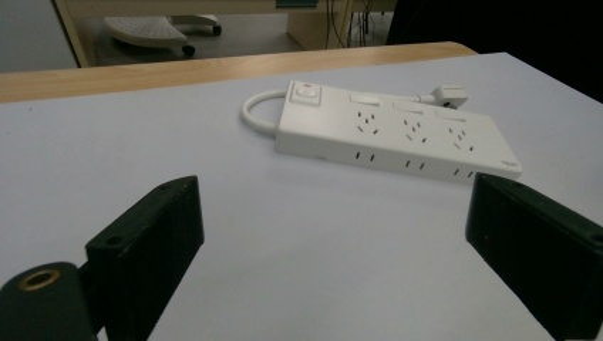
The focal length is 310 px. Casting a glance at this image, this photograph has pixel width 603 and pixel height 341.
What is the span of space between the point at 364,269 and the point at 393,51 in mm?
445

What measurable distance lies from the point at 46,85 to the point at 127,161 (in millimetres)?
182

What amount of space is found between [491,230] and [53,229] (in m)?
0.23

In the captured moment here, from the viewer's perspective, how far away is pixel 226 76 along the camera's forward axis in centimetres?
39.2

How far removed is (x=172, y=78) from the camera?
36.9 centimetres

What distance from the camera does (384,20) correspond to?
90.22 inches

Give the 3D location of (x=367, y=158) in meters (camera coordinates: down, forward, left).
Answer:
(-0.010, 0.263, -0.057)

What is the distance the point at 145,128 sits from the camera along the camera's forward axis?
0.875 feet

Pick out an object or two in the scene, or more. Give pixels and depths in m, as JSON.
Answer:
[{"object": "strip", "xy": [394, 134], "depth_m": 0.269}]

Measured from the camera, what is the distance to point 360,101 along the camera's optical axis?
0.30 m

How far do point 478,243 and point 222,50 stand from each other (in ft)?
6.47

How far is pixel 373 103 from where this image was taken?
299mm

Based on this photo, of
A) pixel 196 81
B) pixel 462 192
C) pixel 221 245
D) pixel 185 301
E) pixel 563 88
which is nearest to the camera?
pixel 185 301

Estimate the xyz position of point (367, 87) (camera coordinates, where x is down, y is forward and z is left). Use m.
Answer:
(-0.102, 0.379, -0.083)

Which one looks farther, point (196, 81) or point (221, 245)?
point (196, 81)

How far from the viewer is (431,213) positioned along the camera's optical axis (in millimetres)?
242

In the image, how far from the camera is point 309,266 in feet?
0.64

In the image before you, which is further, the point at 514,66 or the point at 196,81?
the point at 514,66
